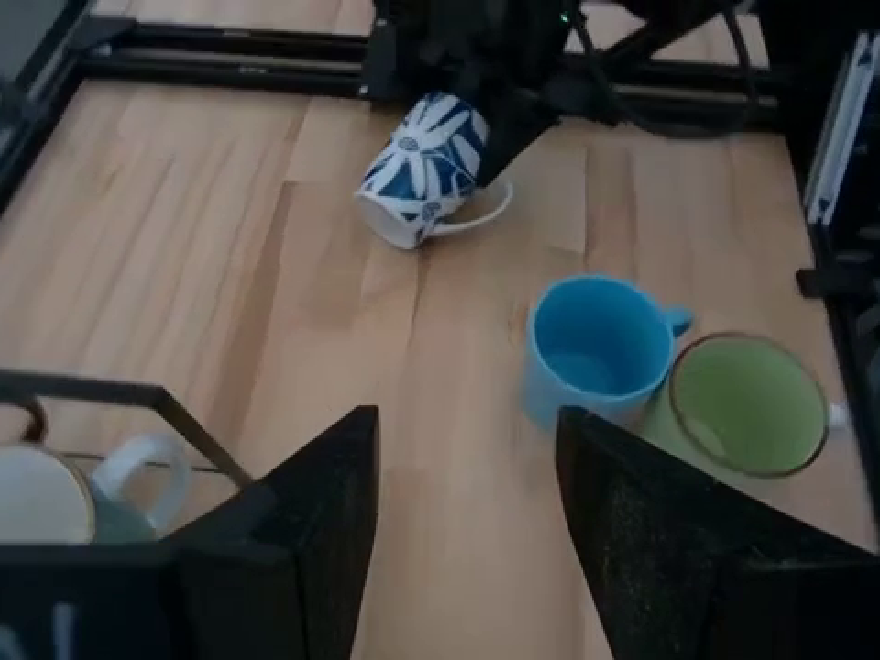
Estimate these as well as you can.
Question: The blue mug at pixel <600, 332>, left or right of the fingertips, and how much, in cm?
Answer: 11.5 cm to the right.

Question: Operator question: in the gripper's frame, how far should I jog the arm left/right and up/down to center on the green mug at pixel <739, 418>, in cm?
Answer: 19.3 cm to the right, then 12.6 cm down.

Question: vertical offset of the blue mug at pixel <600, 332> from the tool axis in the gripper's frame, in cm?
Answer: 8.8 cm down.

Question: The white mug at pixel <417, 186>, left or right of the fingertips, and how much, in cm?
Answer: 1.7 cm to the left.

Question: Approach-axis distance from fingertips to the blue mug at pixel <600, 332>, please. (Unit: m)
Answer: 0.304 m.

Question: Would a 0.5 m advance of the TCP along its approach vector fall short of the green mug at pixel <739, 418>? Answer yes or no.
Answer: No.

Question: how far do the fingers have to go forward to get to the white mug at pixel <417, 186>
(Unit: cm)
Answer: 38.1 cm.

